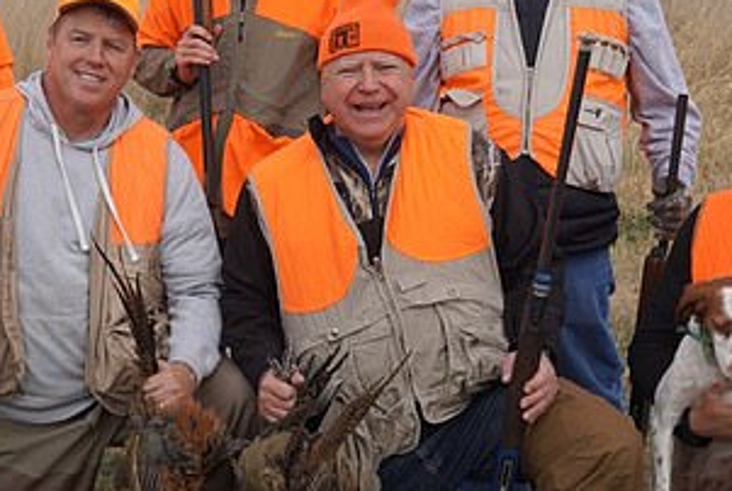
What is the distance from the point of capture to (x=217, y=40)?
18.6ft

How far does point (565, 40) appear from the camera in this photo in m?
5.23

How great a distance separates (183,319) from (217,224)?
2.67 ft

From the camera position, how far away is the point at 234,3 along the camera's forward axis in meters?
5.67

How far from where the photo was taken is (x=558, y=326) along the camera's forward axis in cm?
498

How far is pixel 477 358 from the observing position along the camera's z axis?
4.69 metres

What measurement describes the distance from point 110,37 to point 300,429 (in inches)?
56.4

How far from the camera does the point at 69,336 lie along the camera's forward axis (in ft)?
16.0

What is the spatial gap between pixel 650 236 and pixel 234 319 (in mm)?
5481

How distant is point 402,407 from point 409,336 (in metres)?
0.23

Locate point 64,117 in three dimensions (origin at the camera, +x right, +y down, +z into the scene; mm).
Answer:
(-1017, -432, 4901)

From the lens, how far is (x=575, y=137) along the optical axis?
5063mm

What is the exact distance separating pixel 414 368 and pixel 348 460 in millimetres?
357

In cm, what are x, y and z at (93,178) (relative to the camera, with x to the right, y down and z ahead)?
(-92, -23, 491)

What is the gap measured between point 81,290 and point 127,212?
0.31 metres

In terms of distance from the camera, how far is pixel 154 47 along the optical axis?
19.3 ft

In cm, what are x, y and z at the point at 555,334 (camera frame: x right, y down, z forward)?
(63, 30, 500)

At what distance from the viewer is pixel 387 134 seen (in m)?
4.72
